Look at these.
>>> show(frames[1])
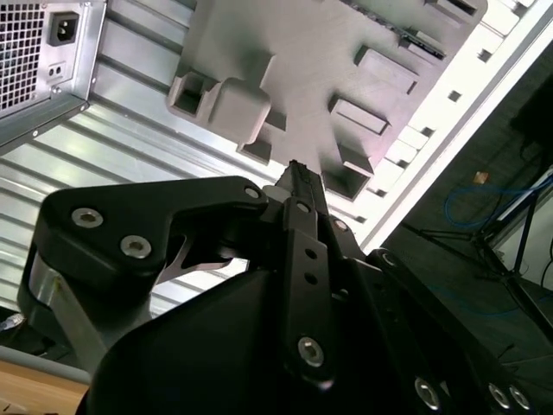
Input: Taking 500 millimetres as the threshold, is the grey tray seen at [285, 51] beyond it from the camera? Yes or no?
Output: no
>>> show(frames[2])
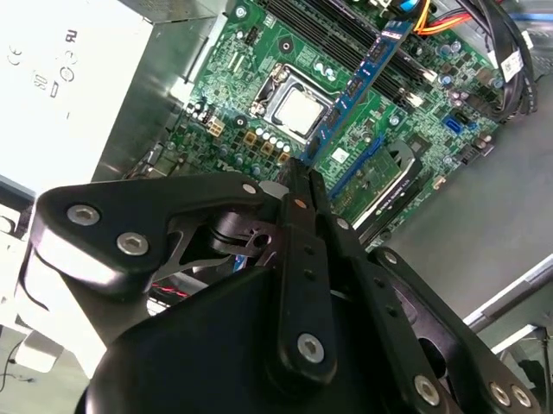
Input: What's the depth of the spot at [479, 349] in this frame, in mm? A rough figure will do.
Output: 94 millimetres
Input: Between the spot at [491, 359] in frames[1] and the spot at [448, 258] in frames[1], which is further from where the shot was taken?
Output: the spot at [448, 258] in frames[1]
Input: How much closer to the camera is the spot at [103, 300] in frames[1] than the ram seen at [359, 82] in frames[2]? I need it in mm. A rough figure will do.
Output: 97 millimetres
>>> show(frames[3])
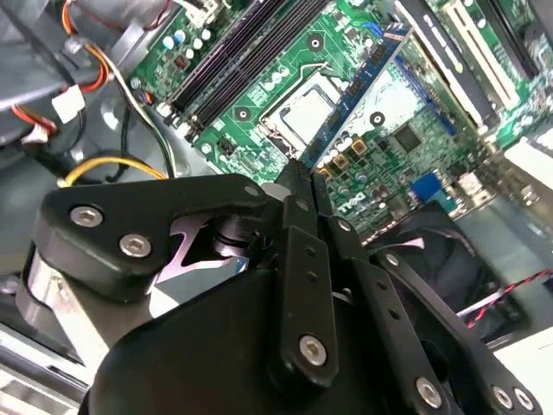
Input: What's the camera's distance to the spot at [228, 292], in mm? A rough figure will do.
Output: 79 millimetres
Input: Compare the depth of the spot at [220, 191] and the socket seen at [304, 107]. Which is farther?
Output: the socket seen at [304, 107]
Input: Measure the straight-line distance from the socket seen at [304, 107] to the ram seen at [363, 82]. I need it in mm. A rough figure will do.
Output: 96 millimetres
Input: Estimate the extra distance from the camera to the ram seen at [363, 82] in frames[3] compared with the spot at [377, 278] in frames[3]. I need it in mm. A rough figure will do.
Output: 71 millimetres
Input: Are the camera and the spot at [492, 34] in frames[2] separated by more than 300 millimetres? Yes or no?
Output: no
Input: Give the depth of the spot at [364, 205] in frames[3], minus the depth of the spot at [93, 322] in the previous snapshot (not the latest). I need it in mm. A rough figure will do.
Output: 241 millimetres
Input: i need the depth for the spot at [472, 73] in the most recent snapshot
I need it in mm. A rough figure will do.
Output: 187 millimetres
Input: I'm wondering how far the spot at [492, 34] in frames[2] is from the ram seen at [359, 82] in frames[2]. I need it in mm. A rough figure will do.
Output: 106 millimetres
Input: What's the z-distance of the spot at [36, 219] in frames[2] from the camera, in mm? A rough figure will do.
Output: 70 millimetres
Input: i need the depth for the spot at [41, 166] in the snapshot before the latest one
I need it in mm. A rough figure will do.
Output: 180 millimetres
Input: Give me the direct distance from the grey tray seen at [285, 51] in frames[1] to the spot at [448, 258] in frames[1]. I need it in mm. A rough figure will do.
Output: 1402 millimetres
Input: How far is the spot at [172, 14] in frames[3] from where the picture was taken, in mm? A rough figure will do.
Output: 244 millimetres
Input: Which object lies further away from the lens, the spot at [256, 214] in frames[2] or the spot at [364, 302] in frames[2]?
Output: the spot at [256, 214] in frames[2]
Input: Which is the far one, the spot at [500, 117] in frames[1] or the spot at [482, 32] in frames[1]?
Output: the spot at [500, 117] in frames[1]
